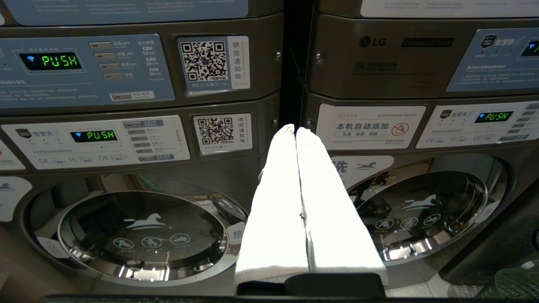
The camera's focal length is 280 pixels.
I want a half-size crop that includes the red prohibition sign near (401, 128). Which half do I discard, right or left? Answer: left
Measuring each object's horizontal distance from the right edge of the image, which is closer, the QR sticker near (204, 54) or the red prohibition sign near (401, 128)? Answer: the red prohibition sign
